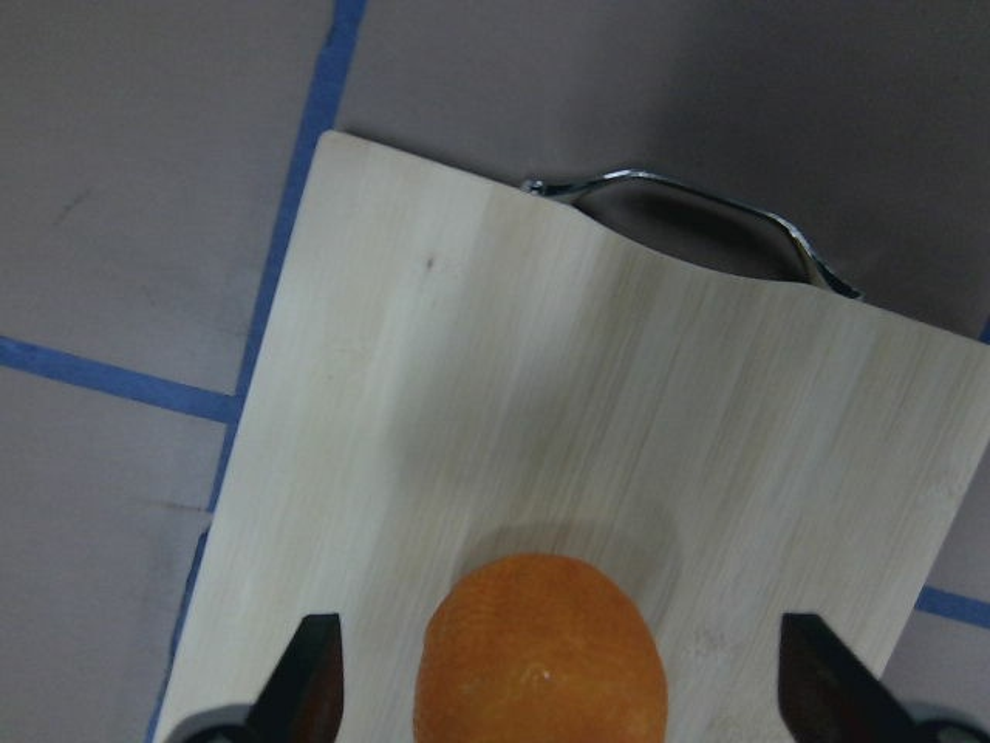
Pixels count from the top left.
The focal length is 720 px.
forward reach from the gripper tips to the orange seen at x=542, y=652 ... 2.2cm
